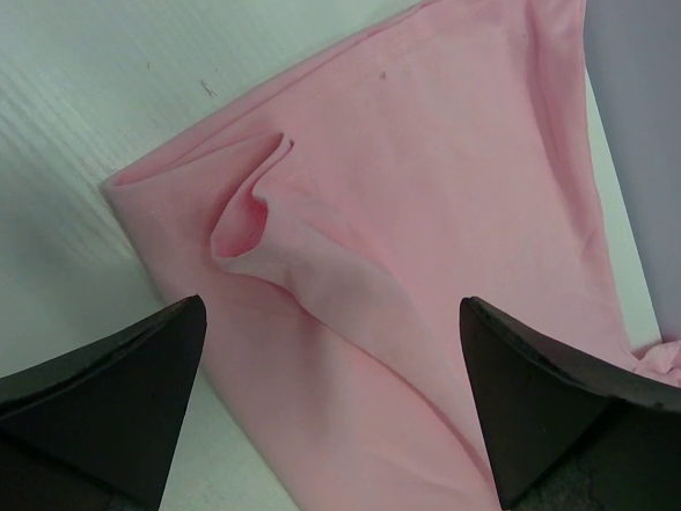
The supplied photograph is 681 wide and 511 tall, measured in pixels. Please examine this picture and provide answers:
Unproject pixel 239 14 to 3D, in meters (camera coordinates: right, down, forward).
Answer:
(-0.041, -0.097, 0.183)

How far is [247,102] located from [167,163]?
0.139 feet

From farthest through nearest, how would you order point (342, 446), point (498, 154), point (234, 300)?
point (498, 154) → point (342, 446) → point (234, 300)

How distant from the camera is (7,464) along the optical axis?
0.212 ft

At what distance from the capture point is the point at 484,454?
1.013 feet

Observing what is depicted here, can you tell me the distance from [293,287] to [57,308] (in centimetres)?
8.5

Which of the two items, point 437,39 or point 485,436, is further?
point 437,39

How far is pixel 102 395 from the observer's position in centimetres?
8.9

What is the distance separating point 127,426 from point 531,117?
295 mm

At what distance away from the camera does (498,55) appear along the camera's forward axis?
27.4cm

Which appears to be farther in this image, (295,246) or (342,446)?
(342,446)

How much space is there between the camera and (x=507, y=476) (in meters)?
0.11

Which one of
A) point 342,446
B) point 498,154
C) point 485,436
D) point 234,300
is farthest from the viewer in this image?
point 498,154

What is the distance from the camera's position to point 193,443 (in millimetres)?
193

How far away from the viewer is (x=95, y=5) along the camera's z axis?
0.15m

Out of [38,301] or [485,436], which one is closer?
[485,436]

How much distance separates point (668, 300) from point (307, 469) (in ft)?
1.35

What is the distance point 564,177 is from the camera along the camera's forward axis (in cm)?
33.1

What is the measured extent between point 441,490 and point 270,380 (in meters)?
0.16

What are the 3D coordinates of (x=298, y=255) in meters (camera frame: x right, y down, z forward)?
(-0.016, 0.000, 0.172)

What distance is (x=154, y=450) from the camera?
0.366 ft

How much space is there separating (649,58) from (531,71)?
0.303 feet

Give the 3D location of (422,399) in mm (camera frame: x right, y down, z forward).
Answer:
(49, 86, 271)
